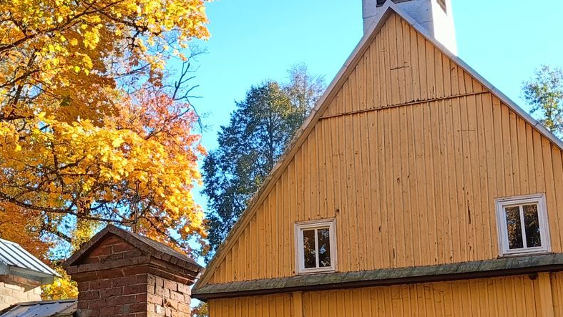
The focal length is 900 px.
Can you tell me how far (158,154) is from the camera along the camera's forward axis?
14648 mm

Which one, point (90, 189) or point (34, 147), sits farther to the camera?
point (90, 189)

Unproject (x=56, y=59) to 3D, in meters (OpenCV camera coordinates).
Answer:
(-3.27, -1.45, 12.89)

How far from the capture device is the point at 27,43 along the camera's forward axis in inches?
515

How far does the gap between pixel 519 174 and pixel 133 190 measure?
7341mm

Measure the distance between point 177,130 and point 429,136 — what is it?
660 cm

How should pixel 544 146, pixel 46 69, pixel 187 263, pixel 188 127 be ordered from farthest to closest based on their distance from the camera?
1. pixel 188 127
2. pixel 544 146
3. pixel 46 69
4. pixel 187 263

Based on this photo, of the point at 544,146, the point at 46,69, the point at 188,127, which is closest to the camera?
the point at 46,69

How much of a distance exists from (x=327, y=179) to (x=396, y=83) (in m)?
2.17

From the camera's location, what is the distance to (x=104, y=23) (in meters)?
13.8

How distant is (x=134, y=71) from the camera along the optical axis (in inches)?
753

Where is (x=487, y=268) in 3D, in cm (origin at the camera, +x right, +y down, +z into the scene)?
(328, 179, 1505)

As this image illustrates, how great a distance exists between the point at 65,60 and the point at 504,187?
25.0 ft

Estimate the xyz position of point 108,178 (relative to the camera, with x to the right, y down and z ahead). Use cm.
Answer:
(-301, 35, 1541)

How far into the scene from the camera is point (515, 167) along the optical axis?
618 inches

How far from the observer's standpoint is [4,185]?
1702 cm

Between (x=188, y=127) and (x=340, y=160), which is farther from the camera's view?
(x=188, y=127)

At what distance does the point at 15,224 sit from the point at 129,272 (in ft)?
35.7

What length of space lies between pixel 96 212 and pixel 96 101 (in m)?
2.73

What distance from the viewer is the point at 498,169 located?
51.9 feet

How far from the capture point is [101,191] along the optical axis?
17.8 meters

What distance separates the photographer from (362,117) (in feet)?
55.9
